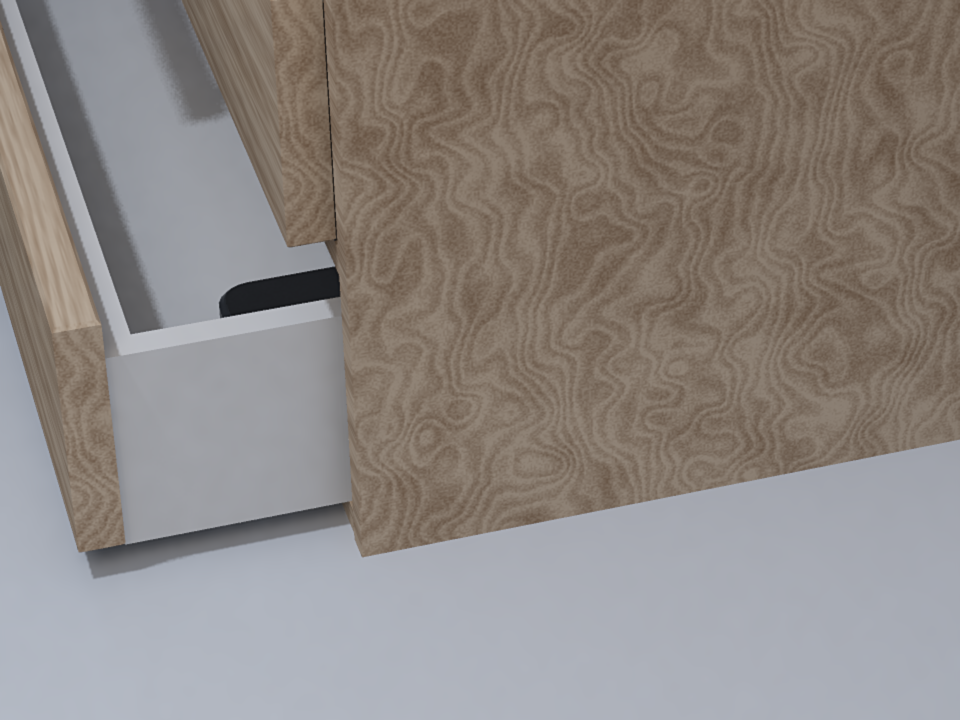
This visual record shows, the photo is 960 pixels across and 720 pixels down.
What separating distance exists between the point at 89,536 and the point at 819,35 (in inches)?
8.62

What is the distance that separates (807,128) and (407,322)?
10.8cm

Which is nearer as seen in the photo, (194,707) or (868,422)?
(194,707)

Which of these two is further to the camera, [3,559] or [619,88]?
[3,559]

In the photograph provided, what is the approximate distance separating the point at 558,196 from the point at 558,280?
2.4cm

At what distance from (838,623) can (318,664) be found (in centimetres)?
12.8

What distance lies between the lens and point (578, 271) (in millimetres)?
787

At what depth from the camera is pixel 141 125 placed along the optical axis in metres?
0.970

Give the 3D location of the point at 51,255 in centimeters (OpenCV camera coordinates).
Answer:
(-10.5, -2.6, 79.4)

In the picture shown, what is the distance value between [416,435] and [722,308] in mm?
83

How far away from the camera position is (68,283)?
78.4cm

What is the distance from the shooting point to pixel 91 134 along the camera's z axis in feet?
3.172

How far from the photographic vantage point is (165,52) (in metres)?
1.005

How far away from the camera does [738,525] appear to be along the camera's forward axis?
0.827 metres

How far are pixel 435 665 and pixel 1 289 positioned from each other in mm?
194

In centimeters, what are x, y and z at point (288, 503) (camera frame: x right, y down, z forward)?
(-4.9, 3.6, 82.1)

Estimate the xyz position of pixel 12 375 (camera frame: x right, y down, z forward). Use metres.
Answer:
(-0.128, 0.004, 0.887)

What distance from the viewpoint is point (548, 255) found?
782mm

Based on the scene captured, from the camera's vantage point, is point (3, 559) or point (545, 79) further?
point (3, 559)

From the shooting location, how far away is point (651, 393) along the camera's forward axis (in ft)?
2.676

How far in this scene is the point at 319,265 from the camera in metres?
0.908
